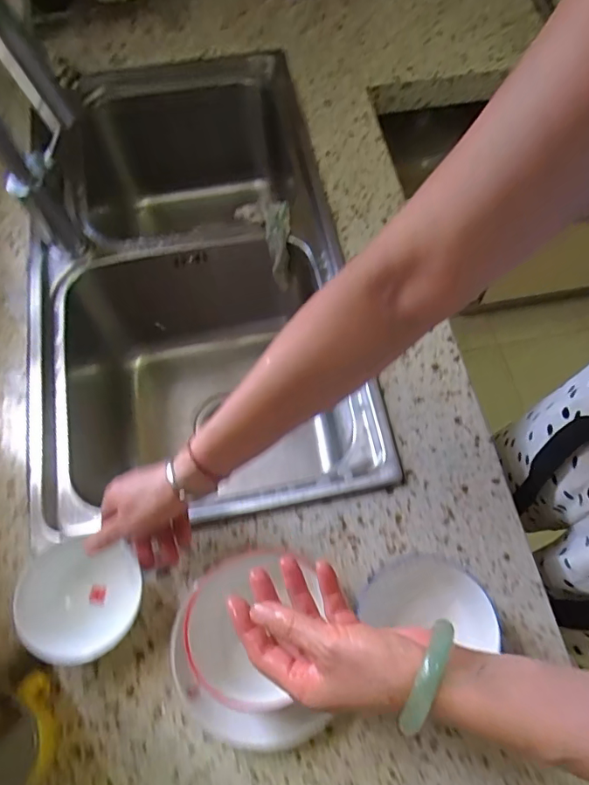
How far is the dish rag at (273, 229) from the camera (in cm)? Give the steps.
Endpoints: (237, 208), (288, 287)
True size: about 13.2 cm
Apparent size = sqrt((288 - 237)^2 + (287 - 208)^2) = 94 px
Focal length: about 510 px
Depth = focal length * true size / apparent size = 510 * 13.2 / 94 = 71.6 cm
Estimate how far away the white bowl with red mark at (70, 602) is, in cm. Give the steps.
Endpoints: (12, 601), (141, 600)
True size: about 12.3 cm
Apparent size = sqrt((141 - 12)^2 + (601 - 600)^2) = 129 px
Depth = focal length * true size / apparent size = 510 * 12.3 / 129 = 48.6 cm
